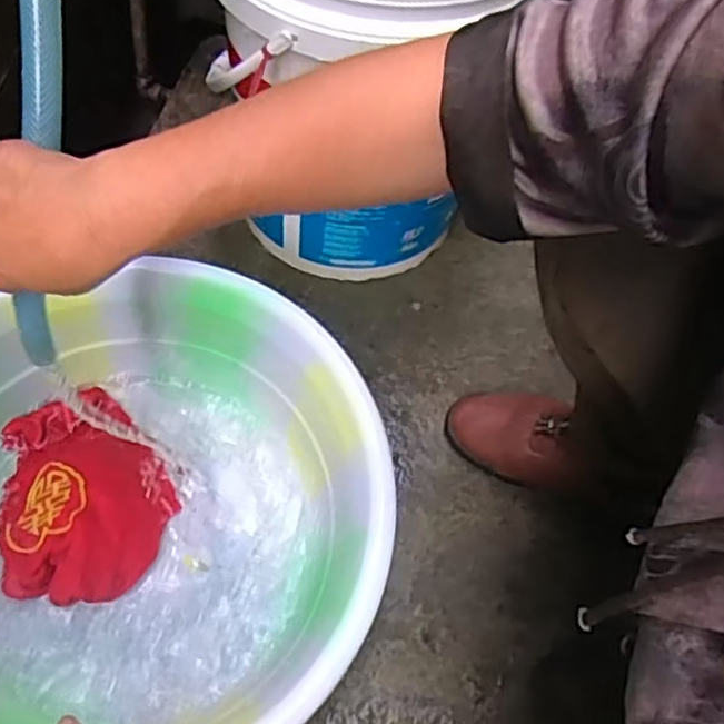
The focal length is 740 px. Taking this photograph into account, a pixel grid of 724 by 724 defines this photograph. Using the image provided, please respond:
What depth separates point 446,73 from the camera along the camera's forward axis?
1.099 feet

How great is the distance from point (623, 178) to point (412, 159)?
0.100m

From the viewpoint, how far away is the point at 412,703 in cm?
61.7

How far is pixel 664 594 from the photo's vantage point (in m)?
0.270

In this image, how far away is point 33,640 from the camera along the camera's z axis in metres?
0.584

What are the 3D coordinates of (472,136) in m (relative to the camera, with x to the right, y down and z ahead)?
(0.048, -0.103, 0.339)

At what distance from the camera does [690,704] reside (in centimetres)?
25.4

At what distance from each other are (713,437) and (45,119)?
13.68 inches

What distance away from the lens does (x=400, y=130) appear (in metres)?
0.343

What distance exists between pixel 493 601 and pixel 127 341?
0.409 metres

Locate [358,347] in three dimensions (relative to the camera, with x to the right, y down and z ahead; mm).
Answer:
(-8, -16, 784)

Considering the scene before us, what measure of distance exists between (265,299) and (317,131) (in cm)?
29.6

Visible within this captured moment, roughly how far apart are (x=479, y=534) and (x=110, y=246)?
475 millimetres

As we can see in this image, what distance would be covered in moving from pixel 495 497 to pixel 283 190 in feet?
1.500

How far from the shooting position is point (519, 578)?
68.1 cm

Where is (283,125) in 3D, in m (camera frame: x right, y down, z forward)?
(-0.039, -0.111, 0.340)

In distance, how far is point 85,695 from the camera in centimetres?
56.7

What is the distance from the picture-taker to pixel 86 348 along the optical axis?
67.1cm
